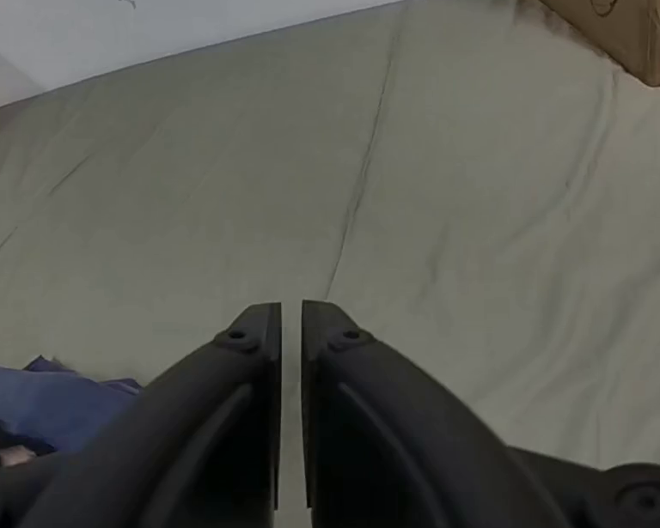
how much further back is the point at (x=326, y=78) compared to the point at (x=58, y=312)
That's about 27.5 centimeters.

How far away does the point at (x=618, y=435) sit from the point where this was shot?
Estimated at 28.6 centimeters.

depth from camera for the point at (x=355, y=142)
Maybe 60.0 centimeters.

